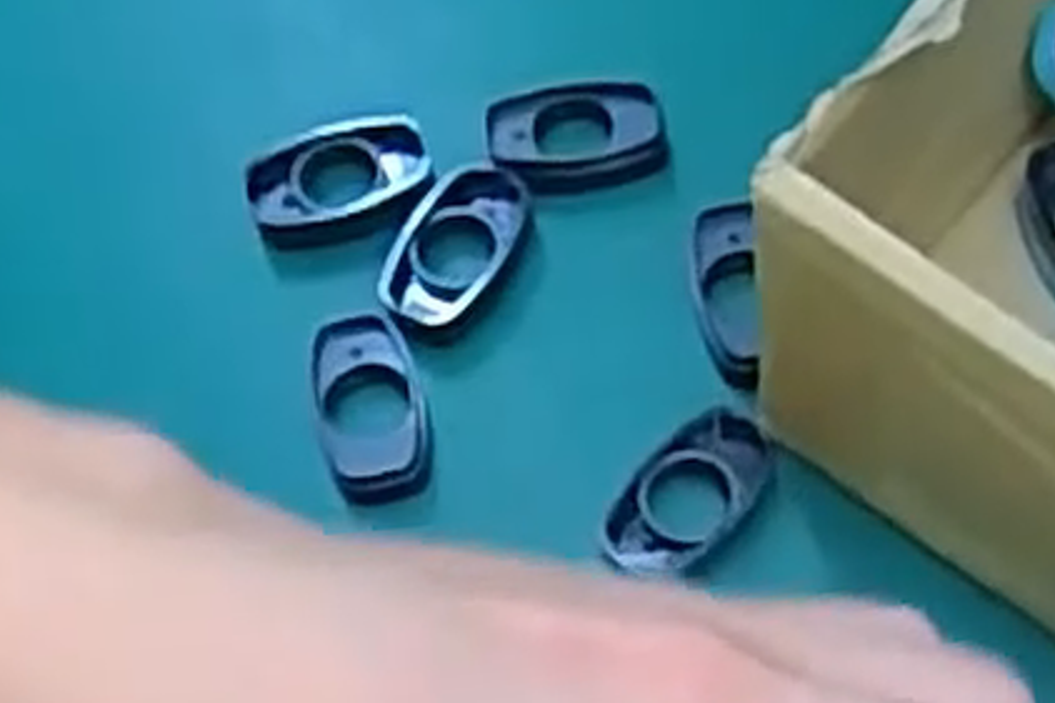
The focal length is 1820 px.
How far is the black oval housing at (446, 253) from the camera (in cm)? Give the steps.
Endpoints: (507, 173), (402, 330)
Actual span ≈ 3.2 cm
Span in pixels = √((507 - 402)² + (330 - 173)²) = 189 px
Distance from the camera = focal length × actual span / span in pixels = 1820 × 3.2 / 189 = 30.8 cm
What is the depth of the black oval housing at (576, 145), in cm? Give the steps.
Endpoints: (487, 153), (666, 123)
Actual span ≈ 3.2 cm
Span in pixels = √((666 - 487)² + (153 - 123)²) = 181 px
Distance from the camera = focal length × actual span / span in pixels = 1820 × 3.2 / 181 = 32.2 cm
